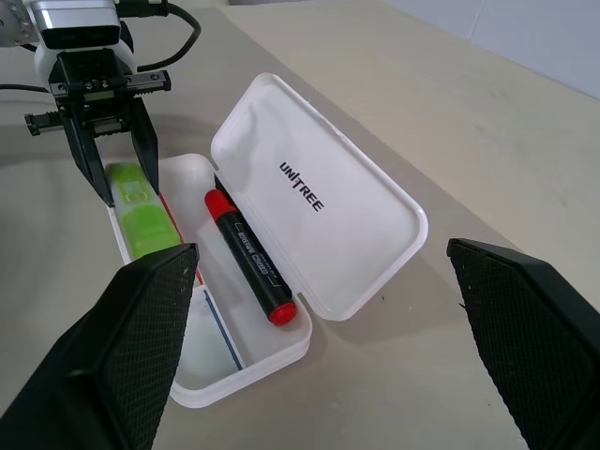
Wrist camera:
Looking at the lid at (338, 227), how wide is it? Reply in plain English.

My estimate is 9.5 cm.

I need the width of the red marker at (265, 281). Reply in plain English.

Just about 1.8 cm.

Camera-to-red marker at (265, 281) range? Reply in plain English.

The depth is 24.2 cm.

